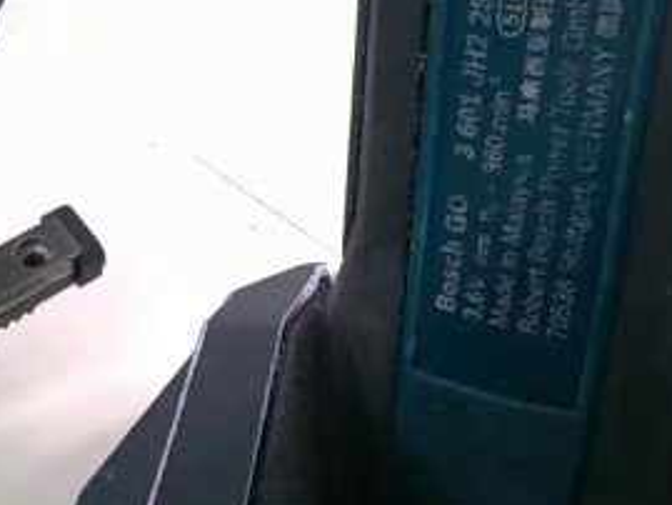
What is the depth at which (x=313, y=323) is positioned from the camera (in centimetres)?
8.1

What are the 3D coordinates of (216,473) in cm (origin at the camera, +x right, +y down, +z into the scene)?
(-0.8, 1.4, 6.4)

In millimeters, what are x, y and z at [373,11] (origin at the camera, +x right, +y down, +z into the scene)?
(3, -17, 67)

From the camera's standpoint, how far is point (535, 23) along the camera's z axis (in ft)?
0.199

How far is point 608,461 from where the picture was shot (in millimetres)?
69

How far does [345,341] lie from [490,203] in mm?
18

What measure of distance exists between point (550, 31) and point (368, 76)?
1.4 centimetres

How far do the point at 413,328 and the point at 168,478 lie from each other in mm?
20

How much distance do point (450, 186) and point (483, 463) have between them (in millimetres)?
21

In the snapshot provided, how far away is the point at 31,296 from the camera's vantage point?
17.2 centimetres

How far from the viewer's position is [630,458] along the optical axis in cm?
6.9

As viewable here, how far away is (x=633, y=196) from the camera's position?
61 millimetres

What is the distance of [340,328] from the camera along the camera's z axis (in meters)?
0.076

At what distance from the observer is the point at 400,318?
0.230 feet

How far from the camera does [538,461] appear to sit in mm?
70

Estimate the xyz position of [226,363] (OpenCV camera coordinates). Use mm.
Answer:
(-8, 8, 74)
